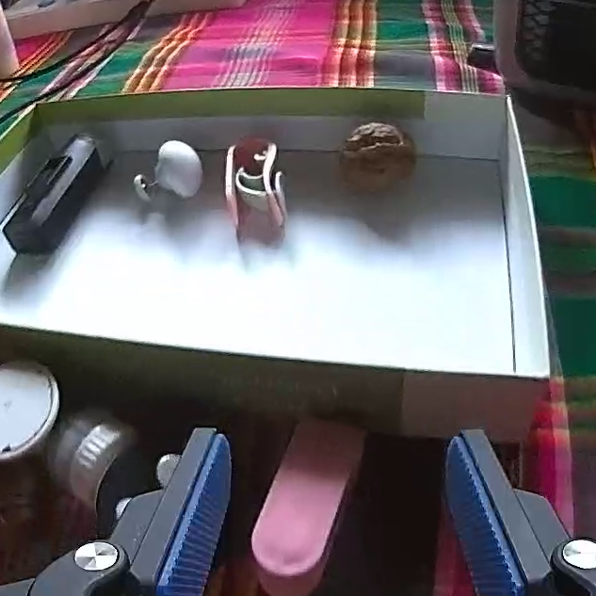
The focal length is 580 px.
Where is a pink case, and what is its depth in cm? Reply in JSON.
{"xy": [305, 508], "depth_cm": 13.5}
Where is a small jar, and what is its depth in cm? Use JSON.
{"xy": [88, 450], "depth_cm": 14.4}
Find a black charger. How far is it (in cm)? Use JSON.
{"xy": [54, 194], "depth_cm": 23.5}
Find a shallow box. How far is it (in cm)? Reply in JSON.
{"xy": [243, 388], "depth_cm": 16.0}
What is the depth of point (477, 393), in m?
0.14
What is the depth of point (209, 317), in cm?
20.7
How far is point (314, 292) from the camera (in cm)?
21.1
